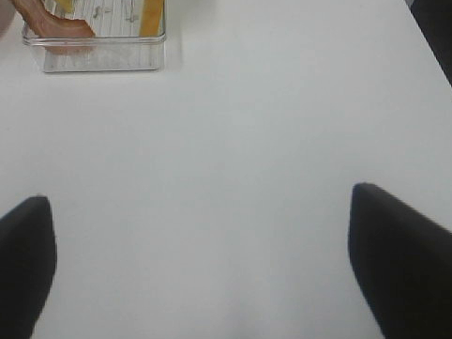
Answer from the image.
Input: How much does the wrist need to advance for the fingertips to be even with the bacon strip?
A: 126.3 inches
B: 60.0 inches
C: 13.6 inches
D: 28.5 inches
Output: C
Input: what sideways move puts the gripper in line with the bacon strip?
A: right by 5.2 inches
B: left by 5.2 inches
Output: B
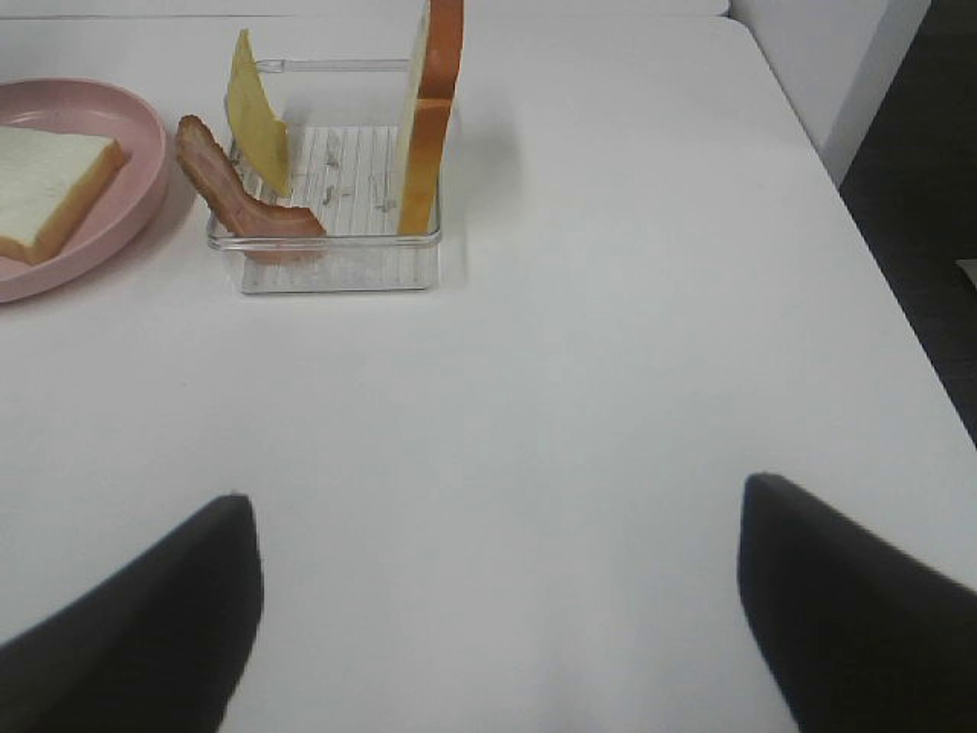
Input: How much does the wrist need to advance for the fingertips to be even with the bacon strip?
A: 7.5 inches
B: 13.6 inches
C: 4.1 inches
Output: B
Input: what sideways move puts the gripper in line with the bacon strip?
A: right by 5.2 inches
B: left by 5.2 inches
Output: B
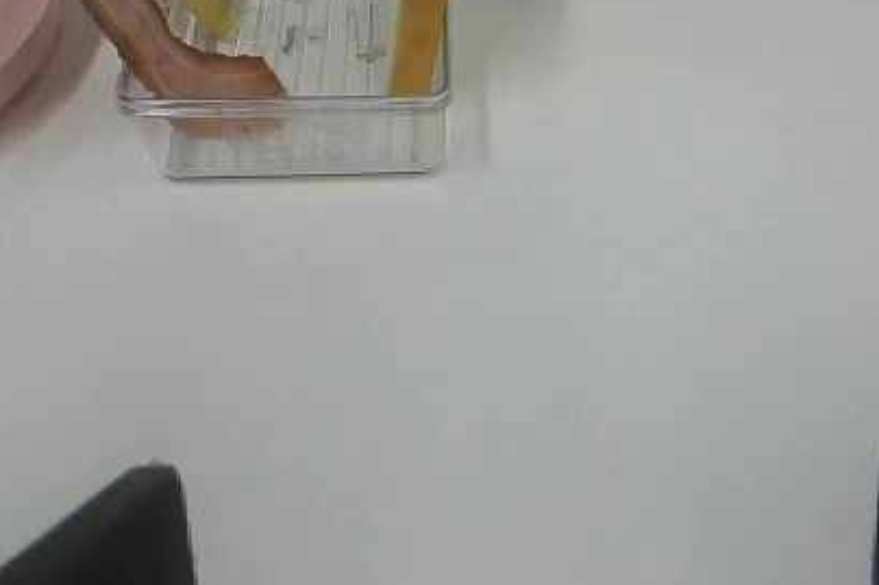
Input: How much does the wrist need to advance for the fingertips to be even with the bacon strip?
A: 13.6 inches
B: 8.4 inches
Output: A
Input: what sideways move puts the gripper in line with the bacon strip?
A: left by 5.2 inches
B: right by 5.2 inches
Output: A
